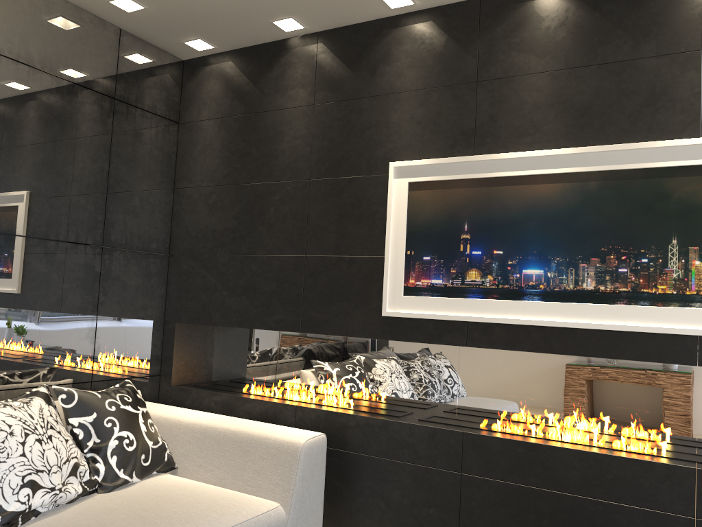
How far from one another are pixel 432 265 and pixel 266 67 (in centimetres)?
165

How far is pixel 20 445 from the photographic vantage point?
234 cm

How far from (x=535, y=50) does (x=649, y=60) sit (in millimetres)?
507

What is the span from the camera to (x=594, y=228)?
2.67 metres

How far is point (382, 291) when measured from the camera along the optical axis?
3174 millimetres

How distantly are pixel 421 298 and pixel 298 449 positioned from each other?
0.94 m

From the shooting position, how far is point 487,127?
9.73ft

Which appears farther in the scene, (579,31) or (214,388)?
(214,388)

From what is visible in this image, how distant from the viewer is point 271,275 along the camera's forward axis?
3.54 m

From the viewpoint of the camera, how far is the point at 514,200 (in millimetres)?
2862

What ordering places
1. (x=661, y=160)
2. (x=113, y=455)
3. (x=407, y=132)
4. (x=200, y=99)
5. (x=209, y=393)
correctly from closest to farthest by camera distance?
(x=661, y=160) < (x=113, y=455) < (x=407, y=132) < (x=209, y=393) < (x=200, y=99)

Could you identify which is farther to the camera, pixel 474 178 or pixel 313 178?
pixel 313 178

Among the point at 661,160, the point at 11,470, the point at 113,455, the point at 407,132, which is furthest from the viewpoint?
the point at 407,132

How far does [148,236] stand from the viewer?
382cm

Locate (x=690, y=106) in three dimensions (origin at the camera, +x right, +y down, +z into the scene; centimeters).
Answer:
(142, -65, 254)

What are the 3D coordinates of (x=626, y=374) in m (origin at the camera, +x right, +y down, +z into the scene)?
(1.32, 0.53, 2.91)

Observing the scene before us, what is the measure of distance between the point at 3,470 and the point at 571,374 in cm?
252

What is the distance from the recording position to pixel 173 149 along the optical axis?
3989 mm

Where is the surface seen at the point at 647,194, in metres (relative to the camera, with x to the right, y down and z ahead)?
(1.26, -0.29, 2.58)

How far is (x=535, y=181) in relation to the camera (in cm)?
282

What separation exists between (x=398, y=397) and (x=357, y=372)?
30 cm

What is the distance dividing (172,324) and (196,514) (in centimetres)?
165

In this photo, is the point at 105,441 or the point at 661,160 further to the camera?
the point at 105,441
